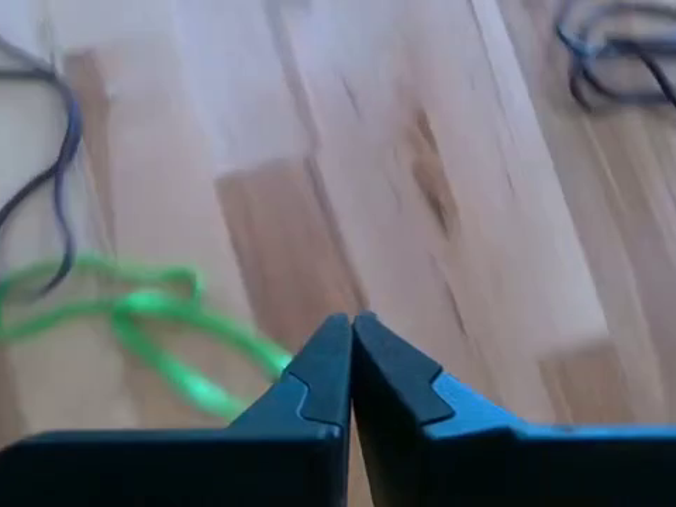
Question: Please estimate how far the point at [347, 51] lies from the point at [526, 20].
a: 16cm
b: 8cm
c: 4cm
d: 33cm
Answer: b

Question: how far is the point at [654, 368] from the point at [576, 249] in real life
a: 3cm
b: 5cm
c: 11cm
d: 23cm
Answer: b

Question: Please give distance of the point at [245, 88] from the point at [418, 171].
a: 4cm
b: 14cm
c: 2cm
d: 8cm
Answer: d

Question: what depth is the point at [49, 92] at
a: 17cm
b: 8cm
Answer: a

Question: Please report the distance between the lens and the point at [576, 249].
a: 157cm
b: 77cm
c: 38cm
d: 19cm
Answer: d

Question: does the camera sit more than 30cm from the point at [654, 368]
a: No
b: Yes
Answer: a

Question: What's the depth to the point at [526, 20]?
a: 4cm
b: 19cm
c: 9cm
Answer: b

Question: How much distance separates the camera from the point at [418, 171]?
a: 18cm
b: 30cm
Answer: a

